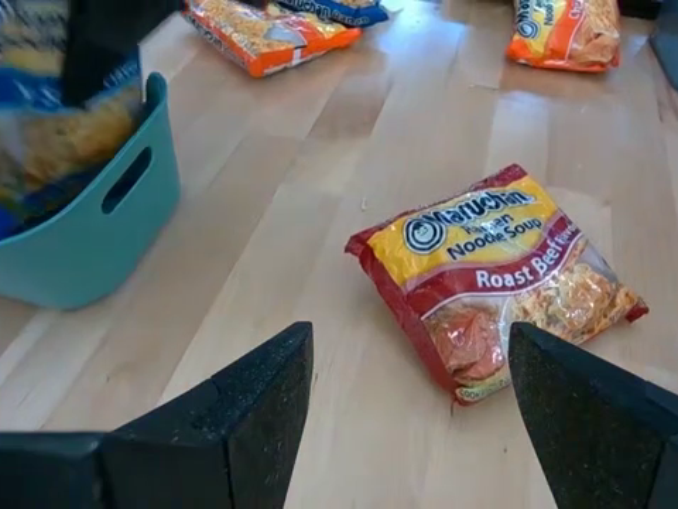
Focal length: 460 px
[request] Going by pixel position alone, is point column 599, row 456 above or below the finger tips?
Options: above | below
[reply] below
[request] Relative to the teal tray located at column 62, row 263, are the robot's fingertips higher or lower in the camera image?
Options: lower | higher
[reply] lower
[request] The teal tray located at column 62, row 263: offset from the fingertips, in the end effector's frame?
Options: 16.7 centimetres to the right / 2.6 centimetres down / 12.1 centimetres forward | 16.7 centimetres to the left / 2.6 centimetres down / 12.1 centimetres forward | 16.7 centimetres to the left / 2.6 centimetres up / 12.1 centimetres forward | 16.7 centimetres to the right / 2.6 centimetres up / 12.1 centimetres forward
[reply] 16.7 centimetres to the left / 2.6 centimetres down / 12.1 centimetres forward
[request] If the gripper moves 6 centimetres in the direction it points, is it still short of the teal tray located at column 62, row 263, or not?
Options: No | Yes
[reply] Yes
